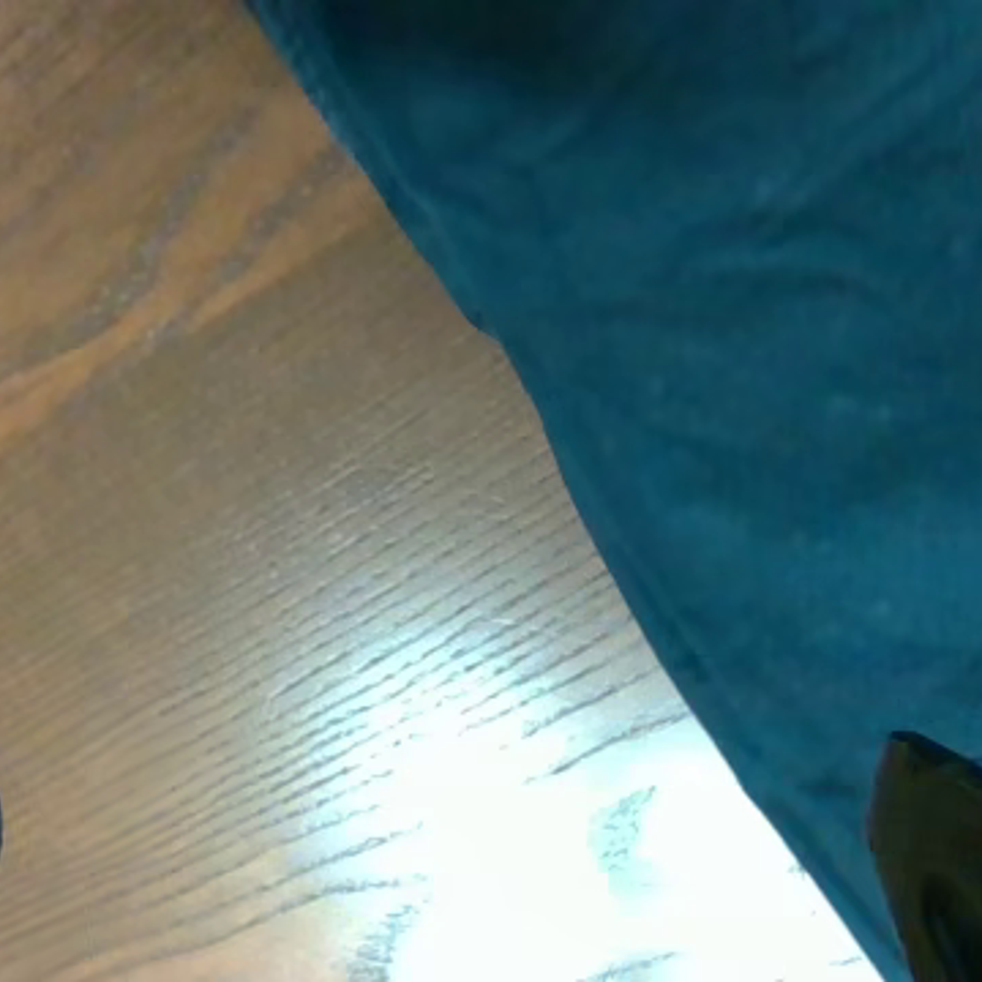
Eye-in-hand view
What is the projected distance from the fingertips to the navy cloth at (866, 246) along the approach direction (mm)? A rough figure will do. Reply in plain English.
The forward distance from the fingertips along the gripper's pointing direction to the navy cloth is 154 millimeters.

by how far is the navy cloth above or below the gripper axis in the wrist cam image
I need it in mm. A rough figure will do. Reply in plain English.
According to the wrist camera, the navy cloth sits relative to the claw's center line at 35 millimeters up.

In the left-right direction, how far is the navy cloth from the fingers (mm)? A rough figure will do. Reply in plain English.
The left/right displacement of the navy cloth relative to the tool tip is 109 millimeters right.

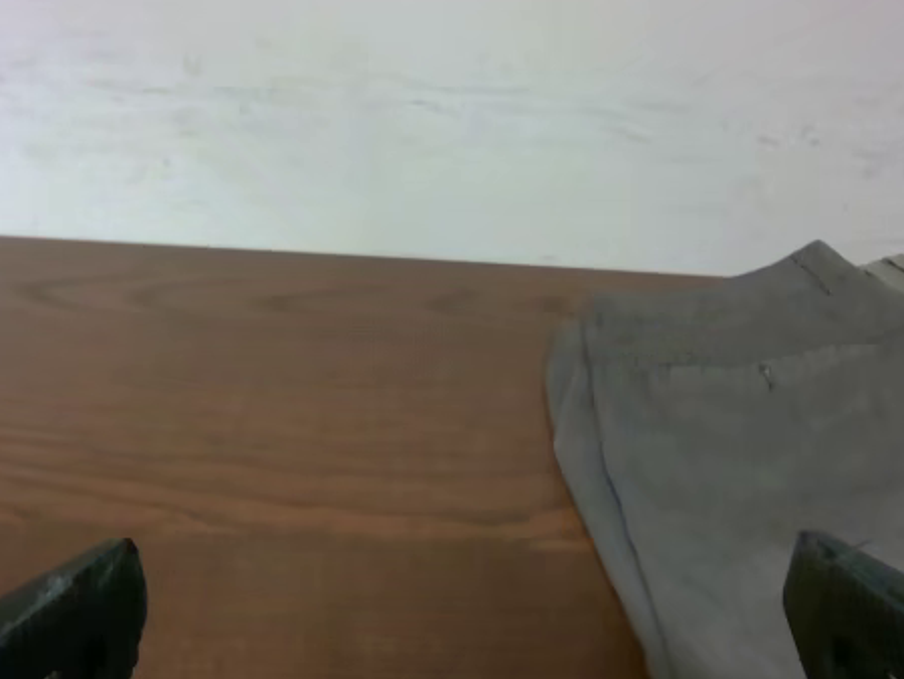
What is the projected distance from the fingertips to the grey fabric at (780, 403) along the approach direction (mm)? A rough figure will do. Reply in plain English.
The forward distance from the fingertips along the gripper's pointing direction to the grey fabric at (780, 403) is 287 millimeters.

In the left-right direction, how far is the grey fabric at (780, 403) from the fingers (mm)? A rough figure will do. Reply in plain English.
The left/right displacement of the grey fabric at (780, 403) relative to the tool tip is 199 millimeters right.

